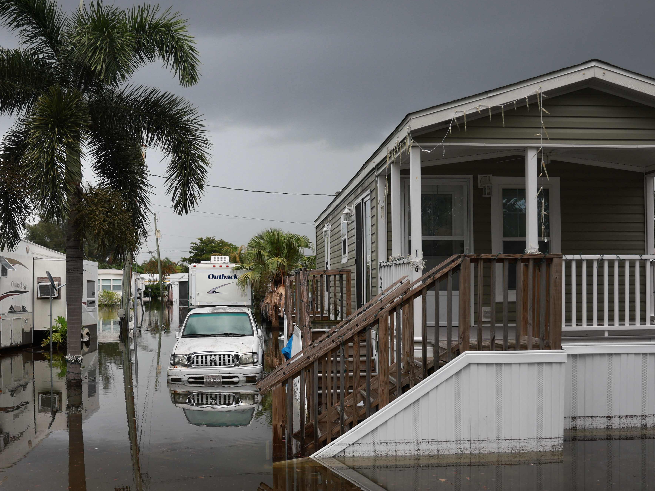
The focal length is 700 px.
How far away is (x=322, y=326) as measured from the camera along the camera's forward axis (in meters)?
13.6

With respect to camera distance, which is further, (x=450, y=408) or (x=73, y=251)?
(x=73, y=251)

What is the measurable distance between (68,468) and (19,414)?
352 cm

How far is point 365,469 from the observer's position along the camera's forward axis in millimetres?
6852

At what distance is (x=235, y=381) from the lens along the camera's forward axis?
12.2m

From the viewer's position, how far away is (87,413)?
33.1 feet

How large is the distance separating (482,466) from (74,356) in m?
10.2

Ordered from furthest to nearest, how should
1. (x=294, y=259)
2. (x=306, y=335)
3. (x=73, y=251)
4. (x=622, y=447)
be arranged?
(x=294, y=259)
(x=73, y=251)
(x=306, y=335)
(x=622, y=447)

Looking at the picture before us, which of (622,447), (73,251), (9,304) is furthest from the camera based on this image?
(9,304)

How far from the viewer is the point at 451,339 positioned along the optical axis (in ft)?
26.1

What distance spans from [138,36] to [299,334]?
6.98 meters

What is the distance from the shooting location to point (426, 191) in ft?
37.9

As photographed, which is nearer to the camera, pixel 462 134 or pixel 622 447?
pixel 622 447

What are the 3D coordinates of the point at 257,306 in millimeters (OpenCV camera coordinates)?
(-3307, 2931, 32683)

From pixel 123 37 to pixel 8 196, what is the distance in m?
4.36

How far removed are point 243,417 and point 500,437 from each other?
12.5ft

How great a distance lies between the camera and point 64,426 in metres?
9.15

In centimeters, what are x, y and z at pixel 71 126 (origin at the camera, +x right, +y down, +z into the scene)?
(-481, -223, 1304)

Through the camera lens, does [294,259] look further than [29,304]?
Yes

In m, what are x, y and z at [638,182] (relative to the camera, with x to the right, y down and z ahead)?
(5.20, -1.04, 11.94)

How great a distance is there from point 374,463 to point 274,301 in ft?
65.7

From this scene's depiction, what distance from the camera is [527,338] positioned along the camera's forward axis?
7.50 metres

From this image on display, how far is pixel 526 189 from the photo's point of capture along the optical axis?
32.5 ft
